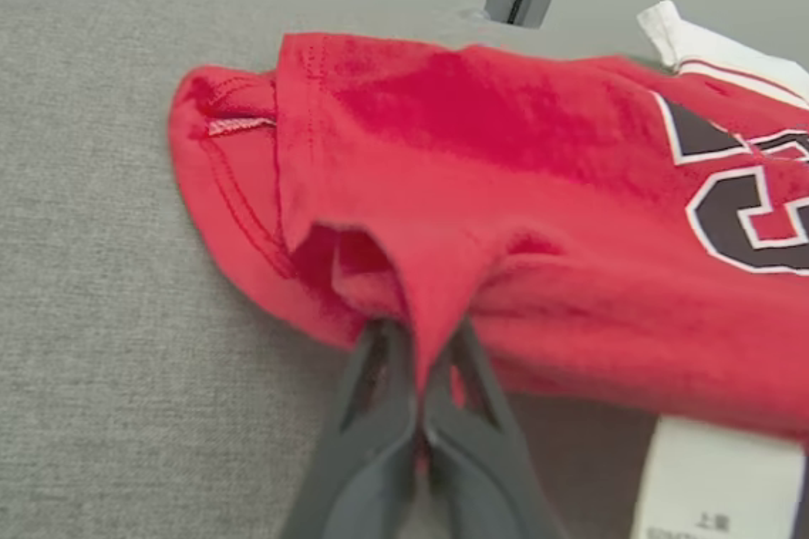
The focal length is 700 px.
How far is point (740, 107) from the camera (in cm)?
33.6
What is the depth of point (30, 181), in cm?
20.8
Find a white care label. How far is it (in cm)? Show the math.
Position in the image: (715, 518)
Opposite edges: (634, 507), (792, 538)
Span in the image = √((792 - 634)² + (538 - 507)²) = 161 px
True span ≈ 2.8 cm
Distance = focal length · true span / span in the image = 700 · 2.8 / 161 = 12.2 cm
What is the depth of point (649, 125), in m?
0.261
